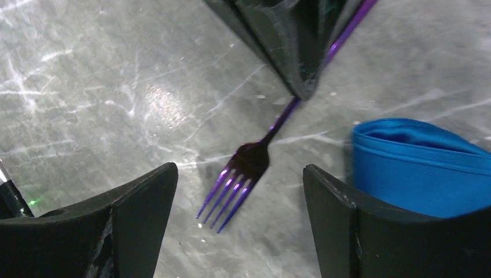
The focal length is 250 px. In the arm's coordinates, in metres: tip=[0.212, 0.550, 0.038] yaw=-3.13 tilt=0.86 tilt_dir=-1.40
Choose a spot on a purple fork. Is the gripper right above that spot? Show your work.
Purple fork: at (246, 167)
Going straight down, the gripper lands at: (247, 164)
Error right in the image: about -0.001 m
Error up in the image: about -0.002 m
Image right, in the arm's axes = (cos(yaw), sin(yaw)) = (cos(-3.13), sin(-3.13)) = (-1.000, -0.012)
Image up, in the arm's axes = (-sin(yaw), cos(yaw)) = (0.012, -1.000)
Move = error right * image right + error up * image up = -0.001 * (-1.000, -0.012) + (-0.002) * (0.012, -1.000) = (0.001, 0.002) m
Goal = tip + move = (0.212, 0.550) + (0.001, 0.002) = (0.213, 0.552) m
Length of the move = sqrt(0.001^2 + 0.002^2) = 0.002 m
Lined up (within 0.02 m)? 0.002 < 0.02, so yes
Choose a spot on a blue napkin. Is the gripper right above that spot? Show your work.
Blue napkin: at (421, 169)
Going straight down, the gripper lands at: (247, 164)
Error right in the image: about 0.094 m
Error up in the image: about 0.003 m
Image right, in the arm's axes = (cos(yaw), sin(yaw)) = (cos(-3.13), sin(-3.13)) = (-1.000, -0.012)
Image up, in the arm's axes = (-sin(yaw), cos(yaw)) = (0.012, -1.000)
Move = error right * image right + error up * image up = 0.094 * (-1.000, -0.012) + 0.003 * (0.012, -1.000) = (-0.094, -0.004) m
Goal = tip + move = (0.212, 0.550) + (-0.094, -0.004) = (0.118, 0.546) m
Length of the move = sqrt((-0.094)^2 + (-0.004)^2) = 0.094 m
Lined up (within 0.02 m)? 0.094 >= 0.02, so no
